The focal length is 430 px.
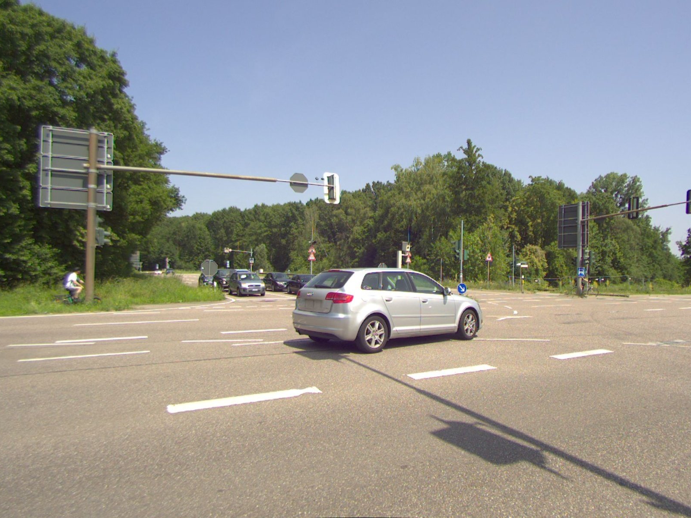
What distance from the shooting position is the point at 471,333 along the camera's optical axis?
29.5 feet

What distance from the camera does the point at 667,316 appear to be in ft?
44.2

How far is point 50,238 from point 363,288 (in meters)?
26.6

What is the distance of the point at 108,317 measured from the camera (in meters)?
12.6

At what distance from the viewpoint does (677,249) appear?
246 ft

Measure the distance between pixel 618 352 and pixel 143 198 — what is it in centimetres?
3021

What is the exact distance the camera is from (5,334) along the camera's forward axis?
357 inches

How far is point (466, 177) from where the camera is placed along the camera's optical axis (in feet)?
216

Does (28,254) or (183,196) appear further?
(183,196)

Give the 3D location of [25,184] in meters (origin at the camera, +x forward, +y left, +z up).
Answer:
(22.91, 16.55, 3.71)

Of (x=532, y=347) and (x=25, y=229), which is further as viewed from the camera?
(x=25, y=229)

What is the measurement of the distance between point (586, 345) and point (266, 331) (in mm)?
6457

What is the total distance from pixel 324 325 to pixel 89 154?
47.0ft

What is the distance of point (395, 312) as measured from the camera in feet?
24.3

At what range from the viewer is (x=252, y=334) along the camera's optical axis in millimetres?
9039

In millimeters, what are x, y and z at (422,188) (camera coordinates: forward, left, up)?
(71159, -13039, 11444)

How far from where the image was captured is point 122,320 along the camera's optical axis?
11614 mm

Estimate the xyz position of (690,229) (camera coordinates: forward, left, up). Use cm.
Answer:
(6829, -5762, 477)

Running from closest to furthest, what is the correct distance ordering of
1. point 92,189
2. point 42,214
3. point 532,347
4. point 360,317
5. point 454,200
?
1. point 360,317
2. point 532,347
3. point 92,189
4. point 42,214
5. point 454,200

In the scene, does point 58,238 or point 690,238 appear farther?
point 690,238

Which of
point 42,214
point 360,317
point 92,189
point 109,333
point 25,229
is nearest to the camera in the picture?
point 360,317

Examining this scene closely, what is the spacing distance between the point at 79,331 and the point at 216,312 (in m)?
5.10

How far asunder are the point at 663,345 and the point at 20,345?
38.3 ft
